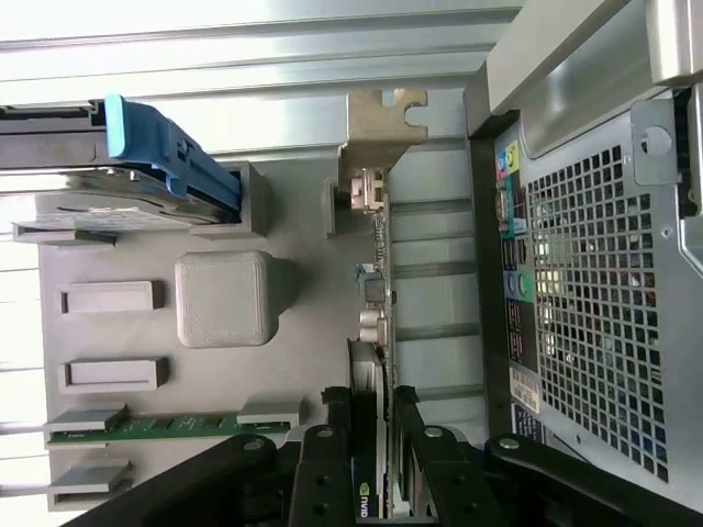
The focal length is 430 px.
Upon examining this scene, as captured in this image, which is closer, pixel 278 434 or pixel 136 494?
pixel 136 494

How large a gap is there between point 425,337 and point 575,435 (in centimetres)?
10.5

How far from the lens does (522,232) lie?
0.748 ft

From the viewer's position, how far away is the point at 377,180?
149 millimetres

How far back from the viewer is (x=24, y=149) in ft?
0.385

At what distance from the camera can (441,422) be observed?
274 millimetres

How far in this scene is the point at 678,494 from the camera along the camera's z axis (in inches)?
5.15

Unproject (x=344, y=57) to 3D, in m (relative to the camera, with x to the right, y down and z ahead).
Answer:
(-0.004, -0.134, 0.272)

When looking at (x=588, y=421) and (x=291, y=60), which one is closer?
(x=588, y=421)

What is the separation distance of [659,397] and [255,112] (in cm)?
25.2

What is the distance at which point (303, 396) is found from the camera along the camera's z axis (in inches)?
10.59

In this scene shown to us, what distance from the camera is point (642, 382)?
0.143 m

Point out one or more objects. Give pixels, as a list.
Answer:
- gpu [379, 251]

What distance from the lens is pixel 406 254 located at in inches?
10.81

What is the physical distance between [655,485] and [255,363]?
0.204 metres

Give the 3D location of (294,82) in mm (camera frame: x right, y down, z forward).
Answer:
(-35, -118, 272)

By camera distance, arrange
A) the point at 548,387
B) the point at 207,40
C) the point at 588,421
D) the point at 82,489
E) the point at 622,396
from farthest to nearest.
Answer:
the point at 207,40 → the point at 82,489 → the point at 548,387 → the point at 588,421 → the point at 622,396

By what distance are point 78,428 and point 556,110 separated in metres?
0.302
